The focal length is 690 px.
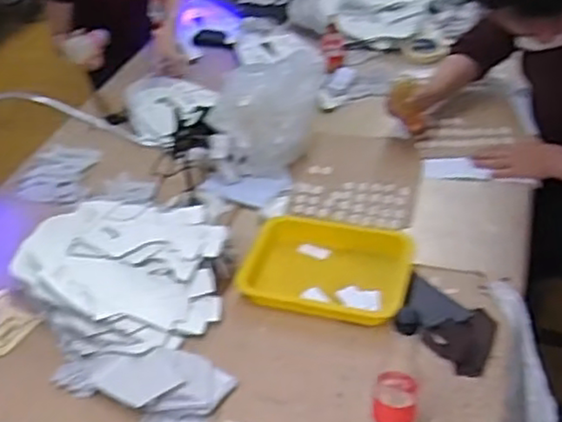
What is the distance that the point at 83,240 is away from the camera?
104.1 centimetres

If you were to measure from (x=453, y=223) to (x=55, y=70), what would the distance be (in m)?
1.761

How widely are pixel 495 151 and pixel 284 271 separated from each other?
0.517 meters

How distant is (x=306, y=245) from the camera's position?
1.131 m

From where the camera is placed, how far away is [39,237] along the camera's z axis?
1.050 meters

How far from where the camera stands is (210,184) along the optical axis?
1327mm

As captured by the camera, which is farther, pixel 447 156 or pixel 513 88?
pixel 513 88

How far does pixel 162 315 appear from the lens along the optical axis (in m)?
0.992

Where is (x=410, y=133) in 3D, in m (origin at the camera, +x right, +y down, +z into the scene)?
(0.261, -0.157, 1.435)

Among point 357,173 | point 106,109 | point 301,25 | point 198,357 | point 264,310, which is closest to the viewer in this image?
point 198,357

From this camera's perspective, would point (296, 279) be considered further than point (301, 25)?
No

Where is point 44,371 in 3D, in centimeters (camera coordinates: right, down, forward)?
(-34.1, 23.3, 96.6)

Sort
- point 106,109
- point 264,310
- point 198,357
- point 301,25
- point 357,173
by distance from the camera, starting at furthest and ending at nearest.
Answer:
point 301,25
point 106,109
point 357,173
point 264,310
point 198,357

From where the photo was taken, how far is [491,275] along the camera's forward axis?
1072 millimetres

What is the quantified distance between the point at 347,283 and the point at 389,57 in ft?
2.653

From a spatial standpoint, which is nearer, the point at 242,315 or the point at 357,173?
the point at 242,315

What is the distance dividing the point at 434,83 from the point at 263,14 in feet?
2.035

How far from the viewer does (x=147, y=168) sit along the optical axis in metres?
1.399

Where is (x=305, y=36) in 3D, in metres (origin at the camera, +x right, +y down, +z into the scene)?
(0.059, -0.431, 1.731)

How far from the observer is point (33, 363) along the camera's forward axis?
3.224 feet

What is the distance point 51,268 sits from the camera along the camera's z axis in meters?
1.018

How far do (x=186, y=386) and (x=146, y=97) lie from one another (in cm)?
83.4

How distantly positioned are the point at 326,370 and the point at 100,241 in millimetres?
392
